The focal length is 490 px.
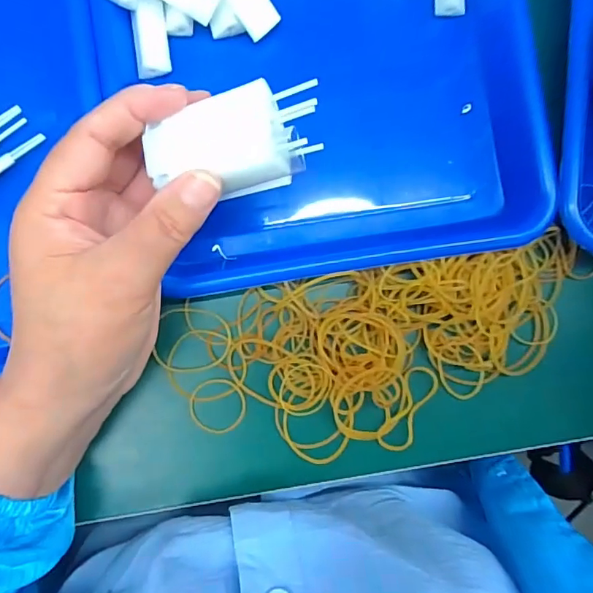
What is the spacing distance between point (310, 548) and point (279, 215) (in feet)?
0.597

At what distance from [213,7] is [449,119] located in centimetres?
15.9

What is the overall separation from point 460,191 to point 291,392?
0.524ft

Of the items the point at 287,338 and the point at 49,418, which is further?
the point at 287,338

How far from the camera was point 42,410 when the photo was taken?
0.194 m

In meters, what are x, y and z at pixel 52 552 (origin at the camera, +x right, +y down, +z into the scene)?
(-0.120, 0.126, 0.234)

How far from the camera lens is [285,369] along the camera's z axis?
0.954 ft

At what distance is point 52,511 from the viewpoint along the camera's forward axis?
240 mm

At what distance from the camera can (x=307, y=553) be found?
240 millimetres

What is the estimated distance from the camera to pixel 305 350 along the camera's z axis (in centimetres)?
29.3

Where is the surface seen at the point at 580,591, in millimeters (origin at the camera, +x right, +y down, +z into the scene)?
(118, 123, 218)

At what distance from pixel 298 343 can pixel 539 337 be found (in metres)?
0.150

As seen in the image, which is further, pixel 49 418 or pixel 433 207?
pixel 433 207

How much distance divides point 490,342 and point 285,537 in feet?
0.532

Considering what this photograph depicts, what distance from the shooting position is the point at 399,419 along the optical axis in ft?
0.988

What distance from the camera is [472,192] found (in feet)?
1.006

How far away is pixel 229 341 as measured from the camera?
28.6 centimetres

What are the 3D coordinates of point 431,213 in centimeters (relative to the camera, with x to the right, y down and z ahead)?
(8.1, -5.0, 30.0)

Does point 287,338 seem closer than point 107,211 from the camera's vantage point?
No

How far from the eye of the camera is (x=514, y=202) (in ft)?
0.995

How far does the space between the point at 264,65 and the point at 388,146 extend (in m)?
0.094
